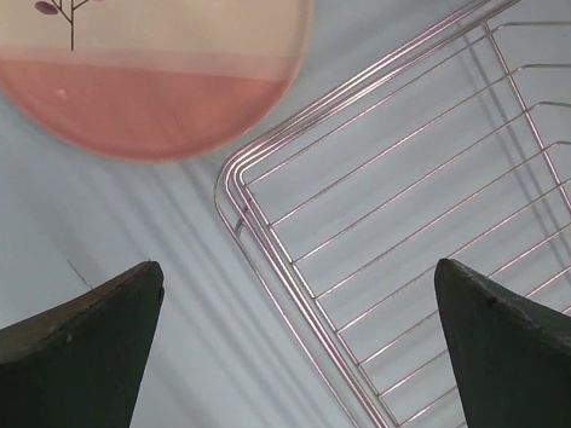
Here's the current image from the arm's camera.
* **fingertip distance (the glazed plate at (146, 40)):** 21.8 cm
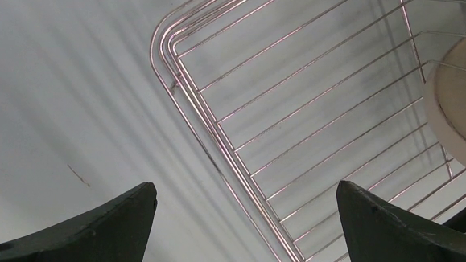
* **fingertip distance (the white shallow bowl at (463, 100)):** 22.5 cm
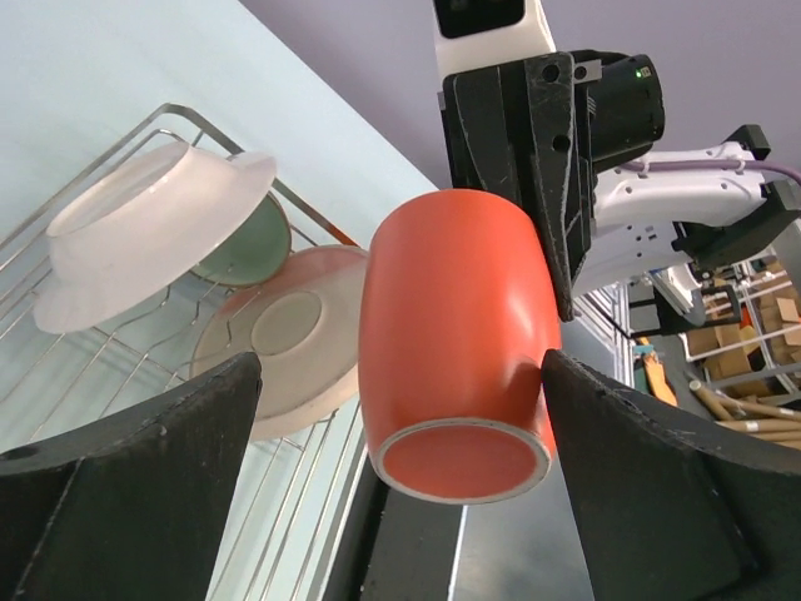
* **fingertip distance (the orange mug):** 2.4 cm
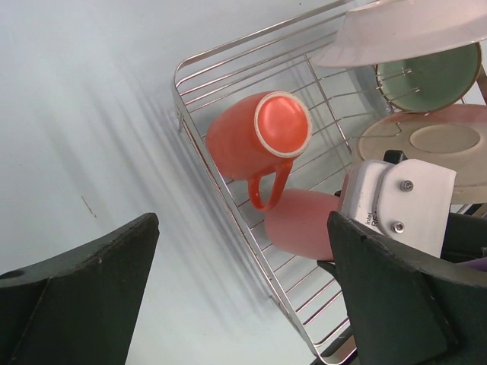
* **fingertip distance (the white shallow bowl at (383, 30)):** 25.1 cm
